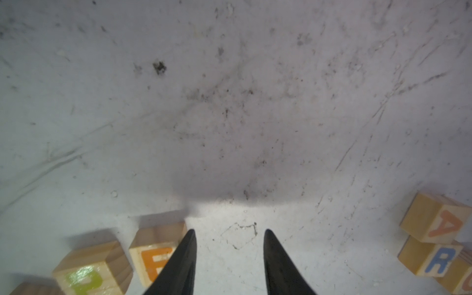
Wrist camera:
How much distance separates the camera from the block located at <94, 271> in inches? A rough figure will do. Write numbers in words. Four inches.
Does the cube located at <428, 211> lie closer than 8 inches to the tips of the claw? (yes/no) Yes.
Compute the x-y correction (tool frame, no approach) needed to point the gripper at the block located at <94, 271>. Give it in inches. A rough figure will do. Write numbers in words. Three inches left and one inch down.
